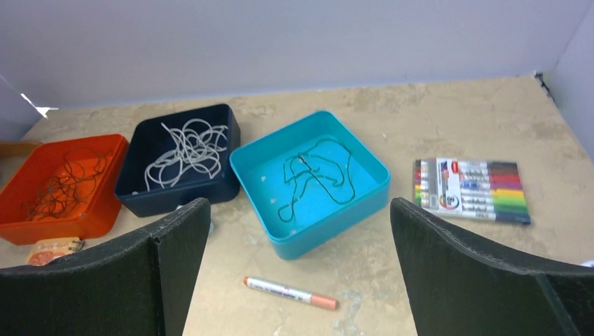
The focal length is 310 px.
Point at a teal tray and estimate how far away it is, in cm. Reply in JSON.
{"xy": [329, 228], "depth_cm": 40.0}
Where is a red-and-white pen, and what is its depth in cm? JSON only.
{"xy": [291, 292], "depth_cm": 37.5}
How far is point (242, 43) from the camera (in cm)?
58.8
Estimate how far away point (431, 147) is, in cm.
49.9
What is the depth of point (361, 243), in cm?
41.3
